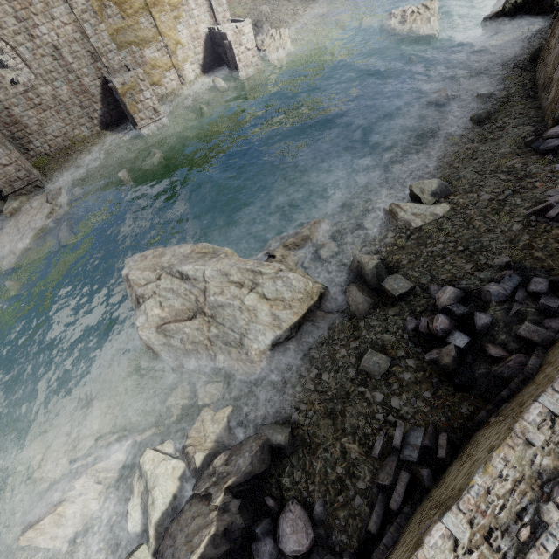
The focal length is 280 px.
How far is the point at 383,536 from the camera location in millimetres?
5074

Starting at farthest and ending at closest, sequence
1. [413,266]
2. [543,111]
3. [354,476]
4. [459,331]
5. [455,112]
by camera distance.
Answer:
[455,112] > [543,111] > [413,266] > [459,331] > [354,476]

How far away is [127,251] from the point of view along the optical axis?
15.9m

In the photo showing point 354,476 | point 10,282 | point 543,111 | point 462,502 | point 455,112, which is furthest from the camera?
point 10,282

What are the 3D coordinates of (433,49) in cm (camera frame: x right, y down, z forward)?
(1065, -1590, 1931)

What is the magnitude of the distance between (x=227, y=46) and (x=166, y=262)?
21.1m

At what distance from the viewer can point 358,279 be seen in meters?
9.47

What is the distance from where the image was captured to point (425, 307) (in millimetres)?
7750

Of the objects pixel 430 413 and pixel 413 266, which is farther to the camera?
pixel 413 266

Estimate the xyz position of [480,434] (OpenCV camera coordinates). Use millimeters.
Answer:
(3551, 2734, 4930)

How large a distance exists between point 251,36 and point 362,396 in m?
26.8

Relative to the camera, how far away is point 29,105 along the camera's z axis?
1903 centimetres

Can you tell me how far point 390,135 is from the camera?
1515 centimetres

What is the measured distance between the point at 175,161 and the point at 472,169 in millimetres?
17791

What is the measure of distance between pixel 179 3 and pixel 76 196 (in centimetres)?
1643

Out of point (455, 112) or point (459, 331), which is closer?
point (459, 331)

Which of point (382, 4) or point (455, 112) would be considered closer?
point (455, 112)

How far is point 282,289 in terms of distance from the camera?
28.1 feet

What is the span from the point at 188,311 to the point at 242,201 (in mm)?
8892

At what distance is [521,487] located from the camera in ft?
11.7

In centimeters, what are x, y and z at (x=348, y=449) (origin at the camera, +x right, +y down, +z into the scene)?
(159, 395, 650)

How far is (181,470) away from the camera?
301 inches

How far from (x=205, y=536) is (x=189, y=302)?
6.03 m
